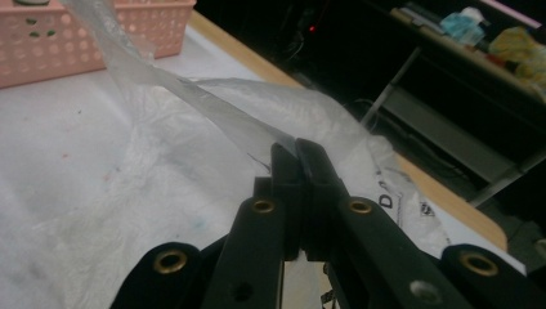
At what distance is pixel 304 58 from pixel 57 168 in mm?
1908

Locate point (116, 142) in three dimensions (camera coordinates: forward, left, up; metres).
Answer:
(0.284, 0.159, 0.012)

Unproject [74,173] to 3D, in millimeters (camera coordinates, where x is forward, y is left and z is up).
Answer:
(246, 176, -17)

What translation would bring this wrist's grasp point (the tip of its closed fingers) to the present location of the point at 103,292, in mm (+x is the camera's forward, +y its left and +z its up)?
(81, 127, -90)

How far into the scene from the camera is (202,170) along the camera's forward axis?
0.954ft

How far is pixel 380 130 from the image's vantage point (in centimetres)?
178.5

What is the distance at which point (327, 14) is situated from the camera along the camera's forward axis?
179.0 centimetres

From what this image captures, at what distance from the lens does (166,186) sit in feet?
0.879

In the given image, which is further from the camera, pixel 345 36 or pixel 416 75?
pixel 345 36

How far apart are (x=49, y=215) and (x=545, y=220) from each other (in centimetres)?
230.4

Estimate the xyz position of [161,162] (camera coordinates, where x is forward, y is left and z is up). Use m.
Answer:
(0.284, 0.113, -0.009)

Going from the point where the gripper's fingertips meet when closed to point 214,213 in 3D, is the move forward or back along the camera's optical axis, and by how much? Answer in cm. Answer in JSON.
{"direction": "forward", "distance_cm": 15.1}

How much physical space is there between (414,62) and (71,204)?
160.9 cm

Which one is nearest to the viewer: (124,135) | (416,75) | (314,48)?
(124,135)

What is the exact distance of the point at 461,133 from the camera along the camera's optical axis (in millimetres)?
1469

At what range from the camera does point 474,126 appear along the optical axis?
4.673ft

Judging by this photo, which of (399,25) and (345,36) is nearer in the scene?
(399,25)

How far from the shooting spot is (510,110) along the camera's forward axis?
1.301 m

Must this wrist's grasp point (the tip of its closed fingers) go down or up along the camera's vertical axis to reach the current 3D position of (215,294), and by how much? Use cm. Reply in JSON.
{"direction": "down", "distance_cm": 1.7}

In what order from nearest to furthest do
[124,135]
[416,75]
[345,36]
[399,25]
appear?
[124,135] → [399,25] → [416,75] → [345,36]

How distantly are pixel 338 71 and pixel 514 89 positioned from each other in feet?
3.504

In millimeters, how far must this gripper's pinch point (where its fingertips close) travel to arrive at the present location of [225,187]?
187

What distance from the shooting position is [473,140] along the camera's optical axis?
1450mm

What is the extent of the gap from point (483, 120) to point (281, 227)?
1703 millimetres

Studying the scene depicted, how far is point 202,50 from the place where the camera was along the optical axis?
18.69 inches

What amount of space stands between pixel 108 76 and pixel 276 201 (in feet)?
1.176

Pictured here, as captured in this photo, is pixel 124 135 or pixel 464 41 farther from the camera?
pixel 464 41
